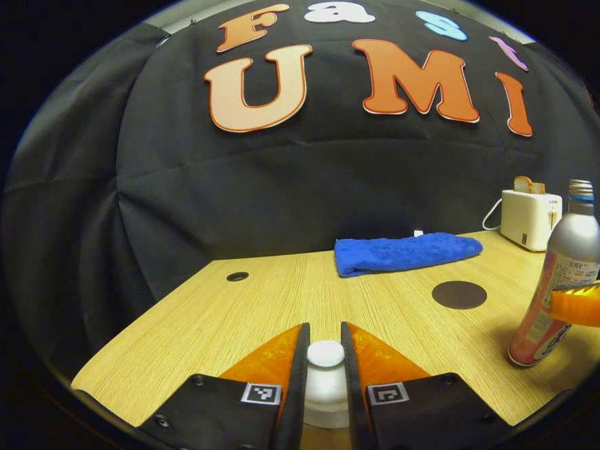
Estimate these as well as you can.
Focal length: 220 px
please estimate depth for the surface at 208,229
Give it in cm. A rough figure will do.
60 centimetres
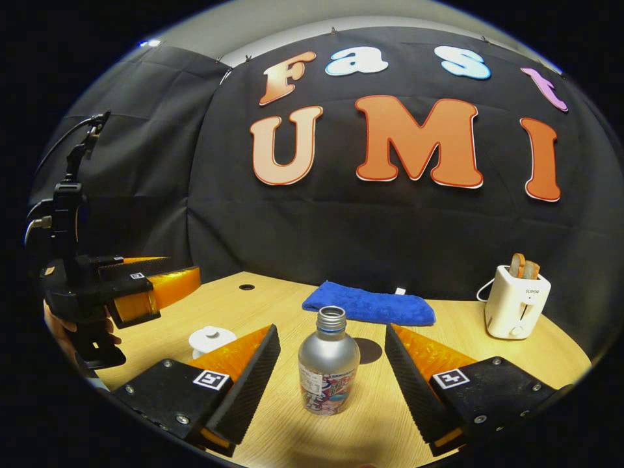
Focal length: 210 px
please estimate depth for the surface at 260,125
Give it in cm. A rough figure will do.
69 centimetres
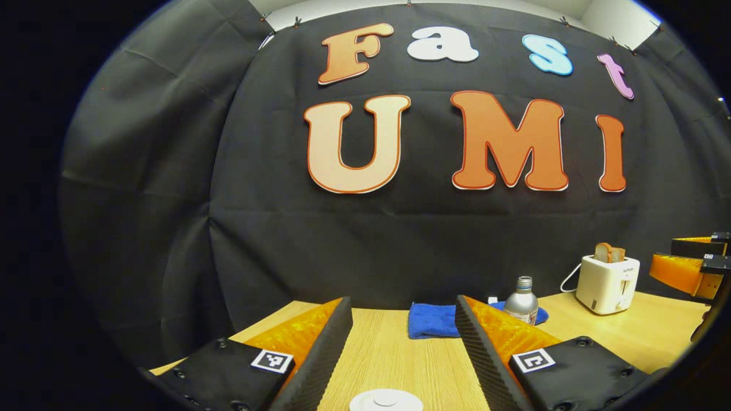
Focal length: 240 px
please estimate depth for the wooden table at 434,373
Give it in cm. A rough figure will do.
30 centimetres
